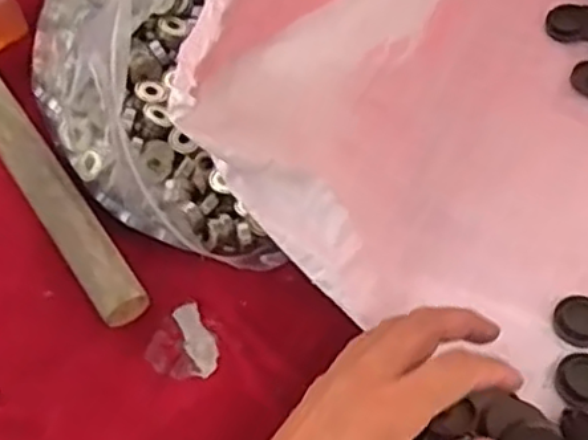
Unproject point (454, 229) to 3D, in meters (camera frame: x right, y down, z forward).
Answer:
(0.102, 0.006, 0.526)

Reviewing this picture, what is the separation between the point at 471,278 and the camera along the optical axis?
1.659ft

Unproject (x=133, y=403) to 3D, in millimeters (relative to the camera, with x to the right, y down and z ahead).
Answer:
(-90, 103, 468)

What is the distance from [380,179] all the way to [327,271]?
96 millimetres

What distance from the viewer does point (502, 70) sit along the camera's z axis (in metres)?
0.616

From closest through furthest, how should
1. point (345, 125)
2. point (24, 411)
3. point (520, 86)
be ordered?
1. point (24, 411)
2. point (345, 125)
3. point (520, 86)

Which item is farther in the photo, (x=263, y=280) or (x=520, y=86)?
(x=520, y=86)

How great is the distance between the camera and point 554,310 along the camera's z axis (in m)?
0.501

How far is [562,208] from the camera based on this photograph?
1.793ft

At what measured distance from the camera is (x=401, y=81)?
0.594 meters

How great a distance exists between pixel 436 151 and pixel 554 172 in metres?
0.082

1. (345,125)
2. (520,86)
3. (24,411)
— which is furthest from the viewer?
(520,86)

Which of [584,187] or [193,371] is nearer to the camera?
[193,371]

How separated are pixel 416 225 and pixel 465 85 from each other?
0.464 ft

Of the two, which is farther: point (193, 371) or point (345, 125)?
point (345, 125)

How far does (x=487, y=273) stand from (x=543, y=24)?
23.6cm

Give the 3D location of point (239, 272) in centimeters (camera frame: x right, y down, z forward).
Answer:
(-3.3, 3.2, 51.1)

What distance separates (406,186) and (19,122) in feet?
0.829

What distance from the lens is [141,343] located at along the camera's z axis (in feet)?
1.612

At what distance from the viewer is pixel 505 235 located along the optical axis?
0.530 metres

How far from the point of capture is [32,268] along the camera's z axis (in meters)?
0.506

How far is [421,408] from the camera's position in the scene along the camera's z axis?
37.4 centimetres

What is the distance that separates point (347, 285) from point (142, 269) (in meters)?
0.126
